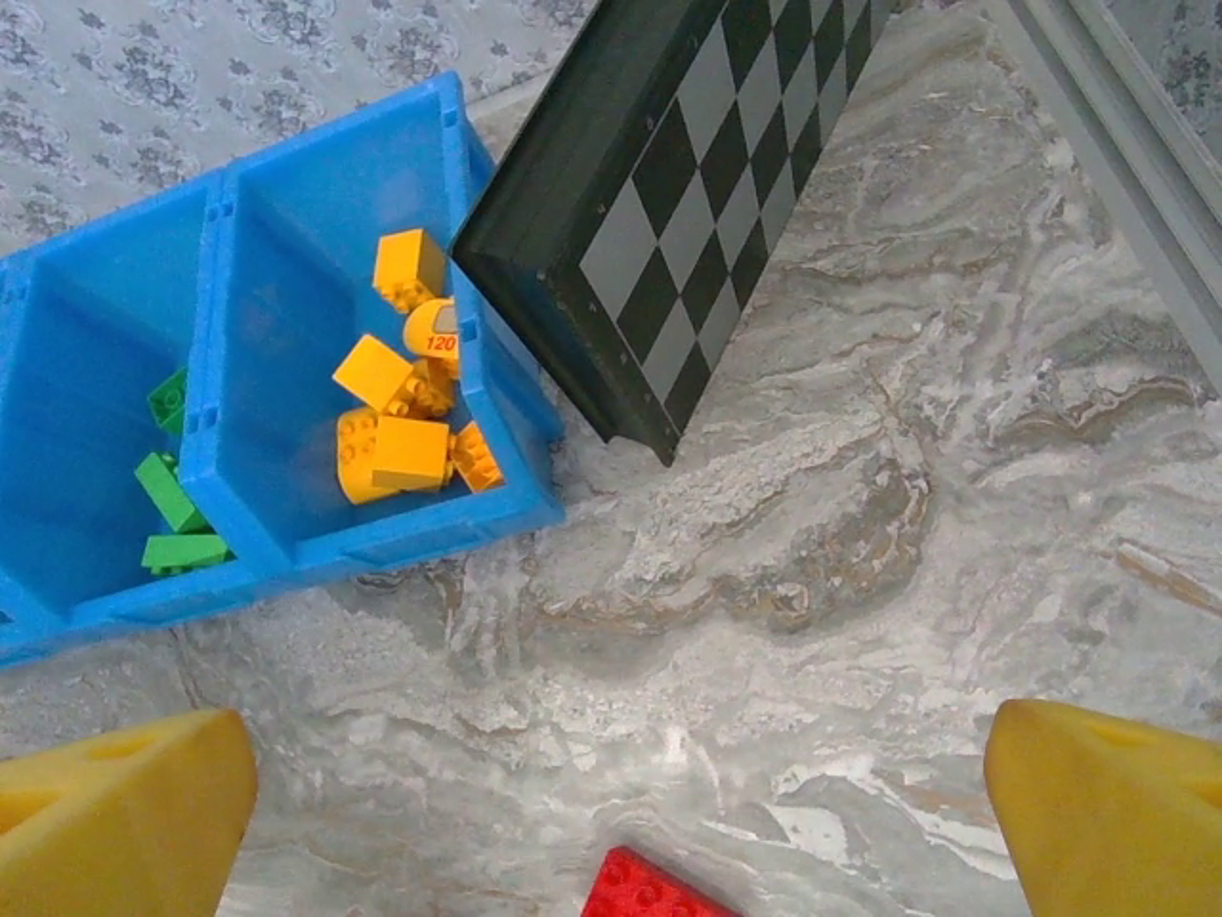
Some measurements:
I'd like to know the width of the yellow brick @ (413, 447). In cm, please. 4.0
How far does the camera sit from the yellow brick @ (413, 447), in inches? 16.1
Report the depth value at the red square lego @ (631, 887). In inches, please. 12.5
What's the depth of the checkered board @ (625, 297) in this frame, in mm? 301
